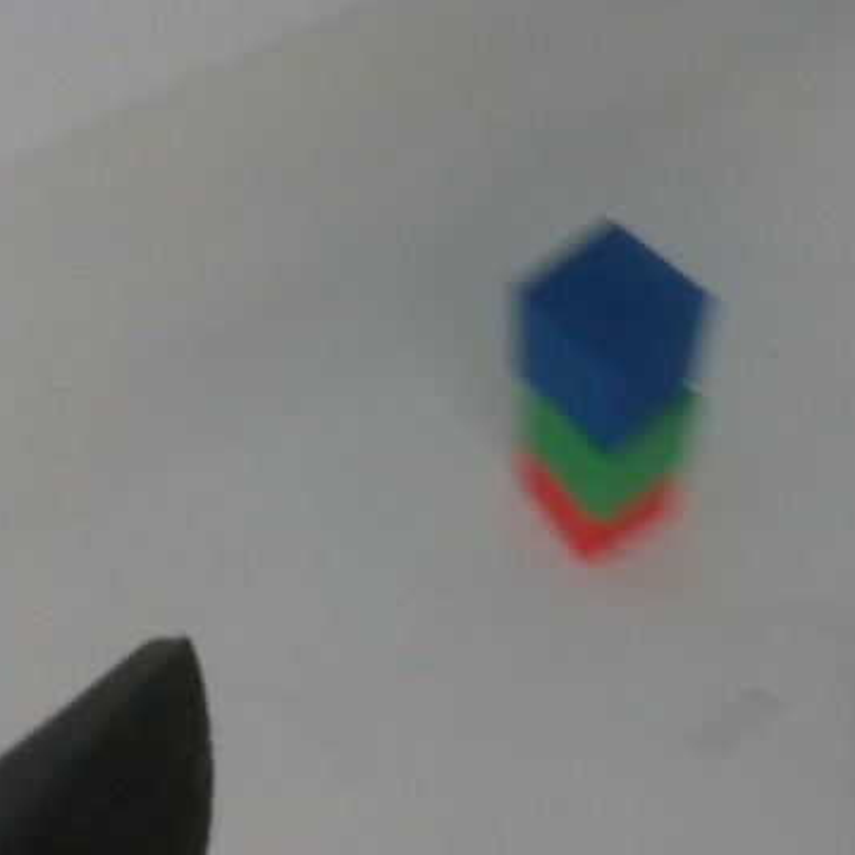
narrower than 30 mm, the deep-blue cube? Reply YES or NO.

NO

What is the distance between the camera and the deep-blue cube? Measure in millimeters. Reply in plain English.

The camera is separated from the deep-blue cube by 362 mm.

